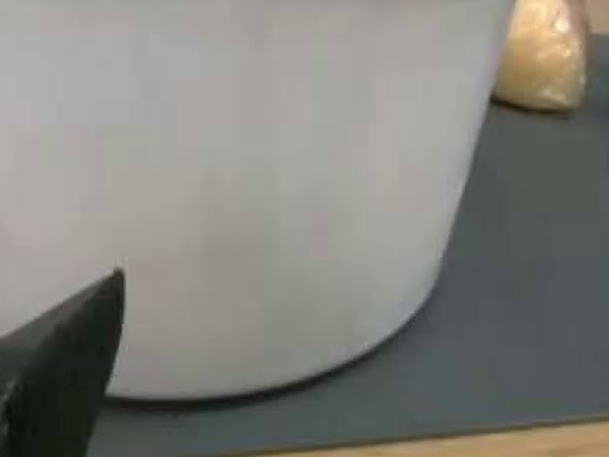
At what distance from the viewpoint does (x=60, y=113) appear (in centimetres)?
16.4

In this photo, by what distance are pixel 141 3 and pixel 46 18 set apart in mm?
21

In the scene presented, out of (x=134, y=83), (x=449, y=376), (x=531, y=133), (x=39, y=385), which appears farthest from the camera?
(x=531, y=133)

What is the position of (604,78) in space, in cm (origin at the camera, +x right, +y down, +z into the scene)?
(21.0, -7.8, 47.4)

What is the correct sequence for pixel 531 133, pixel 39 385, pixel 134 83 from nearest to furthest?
pixel 39 385
pixel 134 83
pixel 531 133

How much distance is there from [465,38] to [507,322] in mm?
85

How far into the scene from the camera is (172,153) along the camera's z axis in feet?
0.553

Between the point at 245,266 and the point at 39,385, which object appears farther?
the point at 245,266

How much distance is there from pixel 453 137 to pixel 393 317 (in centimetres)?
4.8

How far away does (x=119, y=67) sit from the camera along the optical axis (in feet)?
0.516

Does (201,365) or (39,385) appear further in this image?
(201,365)

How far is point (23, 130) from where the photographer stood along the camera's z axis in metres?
0.167

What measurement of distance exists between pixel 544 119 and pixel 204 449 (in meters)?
0.286

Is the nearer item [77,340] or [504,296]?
[77,340]

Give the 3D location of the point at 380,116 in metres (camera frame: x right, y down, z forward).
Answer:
(0.020, -0.022, 0.183)

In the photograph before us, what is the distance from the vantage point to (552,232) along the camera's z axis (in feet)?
0.957

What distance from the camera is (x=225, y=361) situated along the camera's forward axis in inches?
7.83

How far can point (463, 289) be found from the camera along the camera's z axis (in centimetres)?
25.3

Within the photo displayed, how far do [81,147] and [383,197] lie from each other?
0.083m

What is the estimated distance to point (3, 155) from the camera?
0.172 m

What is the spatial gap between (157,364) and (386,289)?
0.073 metres

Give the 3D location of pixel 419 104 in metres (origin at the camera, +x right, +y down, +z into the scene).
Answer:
(0.032, -0.025, 0.189)

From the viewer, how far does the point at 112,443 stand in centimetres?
18.9
